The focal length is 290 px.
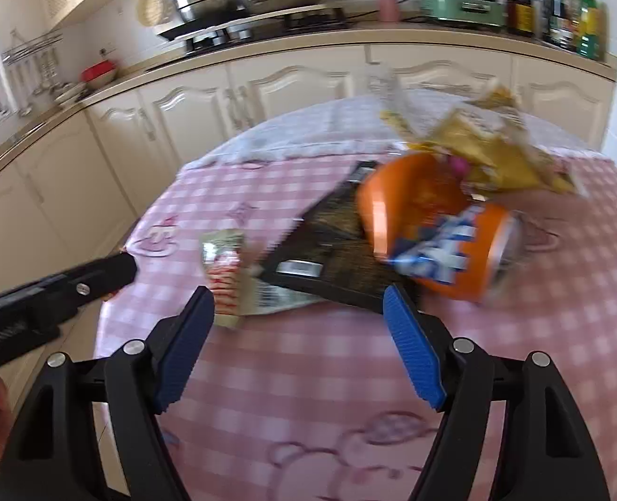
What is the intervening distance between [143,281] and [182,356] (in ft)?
0.464

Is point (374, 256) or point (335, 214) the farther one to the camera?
point (335, 214)

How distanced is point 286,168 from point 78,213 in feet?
4.083

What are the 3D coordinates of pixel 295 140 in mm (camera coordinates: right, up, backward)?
(-14, 123, -311)

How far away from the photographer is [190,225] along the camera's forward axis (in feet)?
0.776

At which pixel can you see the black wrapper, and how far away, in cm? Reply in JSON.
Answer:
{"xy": [335, 263], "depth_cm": 16.3}

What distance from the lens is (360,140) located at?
290mm

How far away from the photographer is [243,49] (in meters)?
0.654

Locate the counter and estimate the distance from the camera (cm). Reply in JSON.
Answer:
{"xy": [533, 324], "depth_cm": 12.7}

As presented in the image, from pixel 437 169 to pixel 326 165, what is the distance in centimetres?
13.1

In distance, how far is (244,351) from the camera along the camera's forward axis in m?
0.151

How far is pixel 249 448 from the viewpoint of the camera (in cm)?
11.2

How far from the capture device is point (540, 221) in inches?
6.93

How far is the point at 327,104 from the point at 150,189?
1107 millimetres

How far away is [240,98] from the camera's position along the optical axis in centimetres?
77.8

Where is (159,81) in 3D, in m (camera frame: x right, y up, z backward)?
(-0.511, 0.560, -0.775)

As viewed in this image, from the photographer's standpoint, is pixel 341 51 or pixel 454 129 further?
pixel 341 51

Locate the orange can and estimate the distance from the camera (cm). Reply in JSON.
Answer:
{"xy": [458, 248], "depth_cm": 12.2}

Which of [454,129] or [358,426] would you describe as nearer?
[358,426]

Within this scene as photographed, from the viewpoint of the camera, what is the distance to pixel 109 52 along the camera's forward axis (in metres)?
1.206
